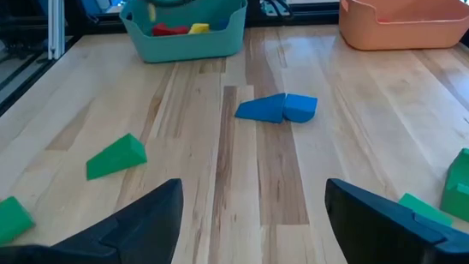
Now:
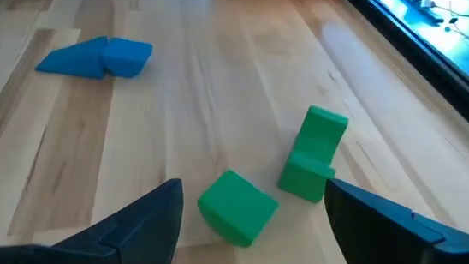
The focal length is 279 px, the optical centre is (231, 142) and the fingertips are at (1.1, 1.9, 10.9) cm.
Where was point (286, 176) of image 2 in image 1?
[448, 201]
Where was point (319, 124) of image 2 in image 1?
out of view
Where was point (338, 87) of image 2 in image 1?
out of view
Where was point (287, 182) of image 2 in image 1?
[451, 205]
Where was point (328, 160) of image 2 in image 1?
out of view
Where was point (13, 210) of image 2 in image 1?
[258, 209]
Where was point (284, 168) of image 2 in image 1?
[442, 195]
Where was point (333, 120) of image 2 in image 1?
out of view
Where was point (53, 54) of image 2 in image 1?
[243, 105]
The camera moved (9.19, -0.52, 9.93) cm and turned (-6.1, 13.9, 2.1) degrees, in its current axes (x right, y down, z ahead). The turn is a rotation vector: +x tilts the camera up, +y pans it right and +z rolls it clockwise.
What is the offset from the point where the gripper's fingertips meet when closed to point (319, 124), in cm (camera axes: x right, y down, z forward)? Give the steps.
Same point in image 1: out of view, so can't triangulate
Estimated depth ≈ 19.9 cm
Right of the camera = (x - centre x) × depth / focal length = (319 - 231) × 19.9 / 279 = 6.3 cm
Down from the camera = (y - centre y) × depth / focal length = (124 - 142) × 19.9 / 279 = -1.3 cm
Offset = (right, down, depth) - fingertips = (6.3, -1.3, 19.9) - (1.1, 1.9, 10.9) = (5.2, -3.2, 9.0) cm
Between the fingers? no
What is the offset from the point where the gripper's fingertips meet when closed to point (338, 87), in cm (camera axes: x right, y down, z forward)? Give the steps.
Same point in image 1: out of view, so can't triangulate
Estimated depth ≈ 27.2 cm
Right of the camera = (x - centre x) × depth / focal length = (338 - 231) × 27.2 / 279 = 10.4 cm
Down from the camera = (y - centre y) × depth / focal length = (87 - 142) × 27.2 / 279 = -5.4 cm
Offset = (right, down, depth) - fingertips = (10.4, -5.4, 27.2) - (1.1, 1.9, 10.9) = (9.3, -7.3, 16.3) cm
Between the fingers? no
